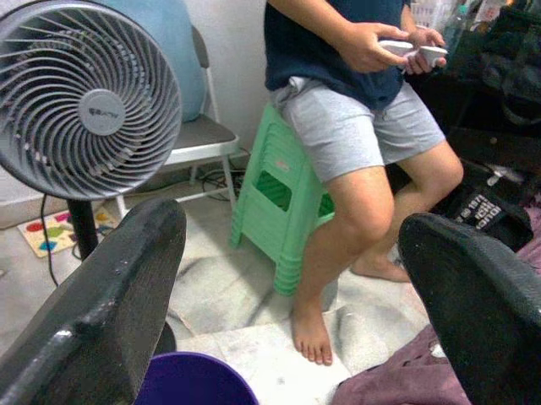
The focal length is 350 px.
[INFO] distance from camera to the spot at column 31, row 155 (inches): 16.7
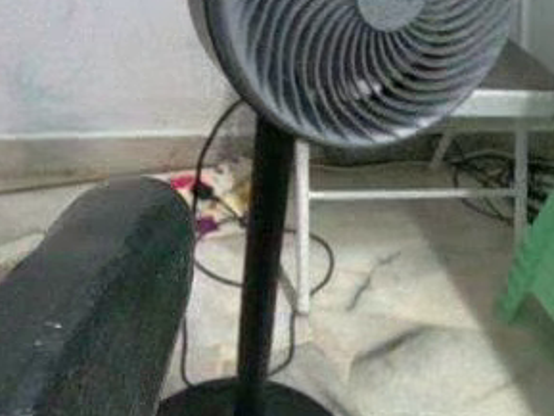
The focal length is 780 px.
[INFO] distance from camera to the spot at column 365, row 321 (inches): 47.0
